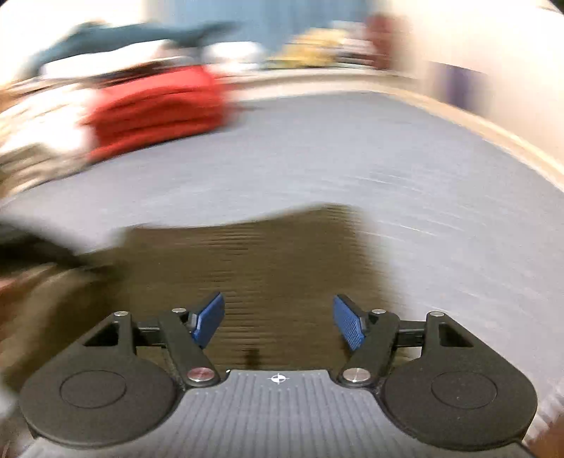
The estimated depth of point (363, 111) from the camera is 91 cm.
In this photo, of point (495, 290) and point (476, 117), the one closer to the camera is point (495, 290).
By my estimate, point (427, 160) is 52 cm from the camera.
In the comparison between point (130, 50) and point (376, 171), the closer to the camera is point (376, 171).
Going straight from point (142, 62) to point (130, 50) covers 8 cm.
Point (142, 62) is at a depth of 74 cm.
